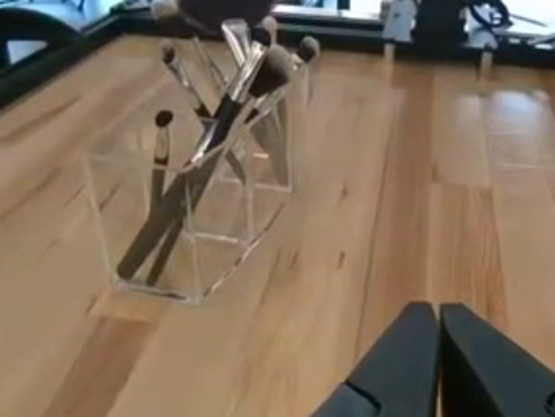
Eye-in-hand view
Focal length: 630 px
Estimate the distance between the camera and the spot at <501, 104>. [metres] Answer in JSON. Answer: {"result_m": 0.577}
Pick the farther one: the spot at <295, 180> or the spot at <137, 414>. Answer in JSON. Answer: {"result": "spot at <295, 180>"}
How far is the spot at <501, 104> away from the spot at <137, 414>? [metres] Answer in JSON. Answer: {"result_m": 0.446}
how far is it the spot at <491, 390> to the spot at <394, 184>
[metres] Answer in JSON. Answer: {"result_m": 0.381}
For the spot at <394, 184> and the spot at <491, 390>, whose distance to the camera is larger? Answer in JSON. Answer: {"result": "spot at <394, 184>"}
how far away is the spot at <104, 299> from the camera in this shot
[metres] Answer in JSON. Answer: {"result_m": 0.345}
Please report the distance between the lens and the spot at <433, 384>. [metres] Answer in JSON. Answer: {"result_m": 0.073}
